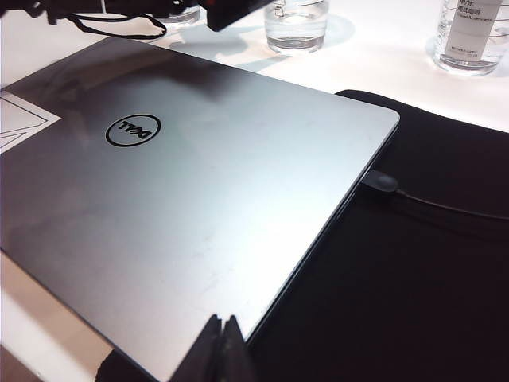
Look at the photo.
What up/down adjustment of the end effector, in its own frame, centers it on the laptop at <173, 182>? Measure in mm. 32mm down
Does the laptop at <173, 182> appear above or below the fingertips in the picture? above
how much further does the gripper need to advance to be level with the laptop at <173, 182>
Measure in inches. 5.2in
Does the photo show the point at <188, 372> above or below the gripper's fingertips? below
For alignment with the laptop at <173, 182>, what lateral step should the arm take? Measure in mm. 47mm to the left
